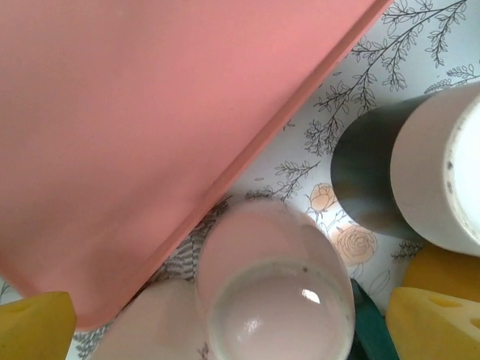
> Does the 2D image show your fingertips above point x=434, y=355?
Yes.
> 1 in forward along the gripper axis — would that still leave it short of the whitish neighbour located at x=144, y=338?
yes
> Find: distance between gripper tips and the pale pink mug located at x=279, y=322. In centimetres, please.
About 3.0 cm.
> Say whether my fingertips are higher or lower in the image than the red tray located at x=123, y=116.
The fingertips are lower in the image.
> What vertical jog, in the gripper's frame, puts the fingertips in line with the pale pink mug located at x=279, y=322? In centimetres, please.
The up/down offset of the pale pink mug located at x=279, y=322 from the tool axis, in the end effector's frame, is 2.1 cm down.
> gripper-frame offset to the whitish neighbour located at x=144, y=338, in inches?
You'd move 1.7 in left, 2.8 in down and 1.7 in forward.
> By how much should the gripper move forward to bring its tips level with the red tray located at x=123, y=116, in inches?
Roughly 5.7 in.
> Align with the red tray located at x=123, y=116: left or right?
My answer: left.
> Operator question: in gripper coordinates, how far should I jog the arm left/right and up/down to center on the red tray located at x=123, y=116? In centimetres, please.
To center the red tray located at x=123, y=116 on the tool axis, the gripper moves 7.1 cm left and 2.3 cm up.
